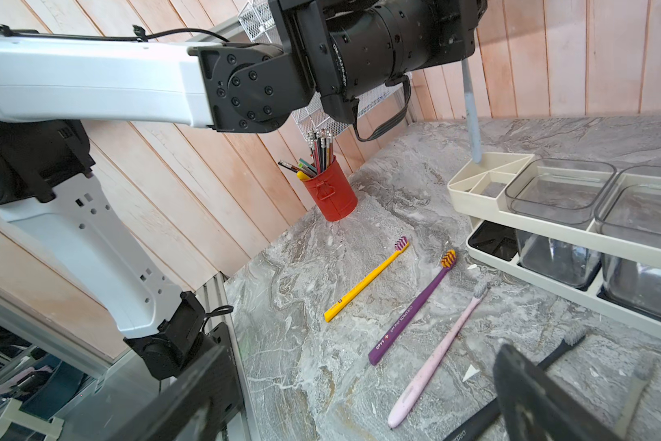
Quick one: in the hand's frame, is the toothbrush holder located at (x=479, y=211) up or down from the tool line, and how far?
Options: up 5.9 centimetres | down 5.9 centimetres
down 5.9 centimetres
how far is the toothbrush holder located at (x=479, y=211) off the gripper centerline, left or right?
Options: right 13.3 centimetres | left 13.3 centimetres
right 13.3 centimetres
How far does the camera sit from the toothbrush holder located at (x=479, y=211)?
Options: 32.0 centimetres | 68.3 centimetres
32.0 centimetres
